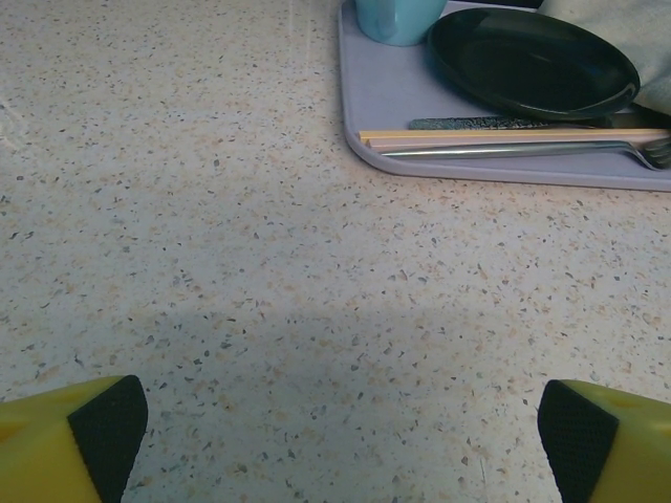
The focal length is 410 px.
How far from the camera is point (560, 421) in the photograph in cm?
8.5

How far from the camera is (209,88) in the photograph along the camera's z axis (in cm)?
27.1

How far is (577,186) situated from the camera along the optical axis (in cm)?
24.6

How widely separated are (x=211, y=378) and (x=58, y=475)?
0.298ft

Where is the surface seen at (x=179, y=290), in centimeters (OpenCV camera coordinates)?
(-6.9, 1.8, 17.9)

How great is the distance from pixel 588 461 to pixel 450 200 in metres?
0.168

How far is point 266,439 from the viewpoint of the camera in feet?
0.482

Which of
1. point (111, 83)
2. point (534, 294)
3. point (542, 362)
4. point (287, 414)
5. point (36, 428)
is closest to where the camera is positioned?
point (36, 428)

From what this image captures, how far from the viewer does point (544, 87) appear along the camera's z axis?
28.6 cm

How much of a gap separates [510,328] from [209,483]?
13.7 centimetres

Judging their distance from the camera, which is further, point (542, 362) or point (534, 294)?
point (534, 294)

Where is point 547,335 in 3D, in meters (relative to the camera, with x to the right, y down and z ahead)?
(0.096, 0.038, 0.183)

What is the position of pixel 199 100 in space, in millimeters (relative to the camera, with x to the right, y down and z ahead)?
(-88, -98, 263)

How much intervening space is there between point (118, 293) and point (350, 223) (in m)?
0.113

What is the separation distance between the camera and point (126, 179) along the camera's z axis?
216 millimetres

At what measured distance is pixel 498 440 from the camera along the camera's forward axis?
15.4 centimetres

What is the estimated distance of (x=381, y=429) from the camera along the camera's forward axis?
15.3cm

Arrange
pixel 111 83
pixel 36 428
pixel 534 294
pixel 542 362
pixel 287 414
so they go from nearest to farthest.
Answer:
1. pixel 36 428
2. pixel 287 414
3. pixel 542 362
4. pixel 534 294
5. pixel 111 83

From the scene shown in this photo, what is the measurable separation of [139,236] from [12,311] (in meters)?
0.058

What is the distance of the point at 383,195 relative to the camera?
226mm

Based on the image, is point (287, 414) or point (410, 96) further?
point (410, 96)

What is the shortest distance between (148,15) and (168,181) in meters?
0.194
